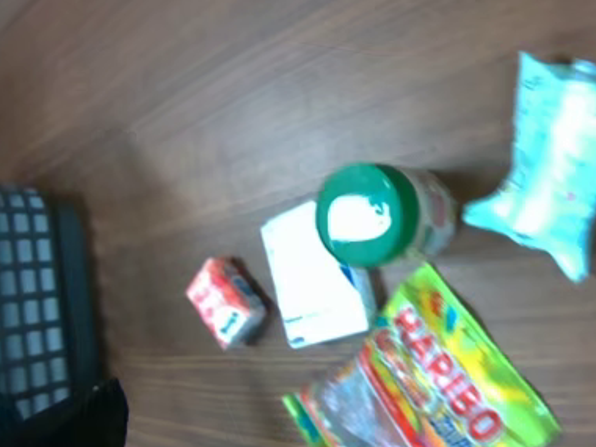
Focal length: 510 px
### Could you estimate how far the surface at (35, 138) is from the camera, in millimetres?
791 millimetres

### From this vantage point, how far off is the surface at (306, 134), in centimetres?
45.1 centimetres

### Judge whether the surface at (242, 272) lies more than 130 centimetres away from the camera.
no

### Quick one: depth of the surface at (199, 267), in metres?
0.550 metres

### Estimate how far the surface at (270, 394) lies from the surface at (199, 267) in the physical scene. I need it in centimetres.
15.1 centimetres

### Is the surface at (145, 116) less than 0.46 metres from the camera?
no

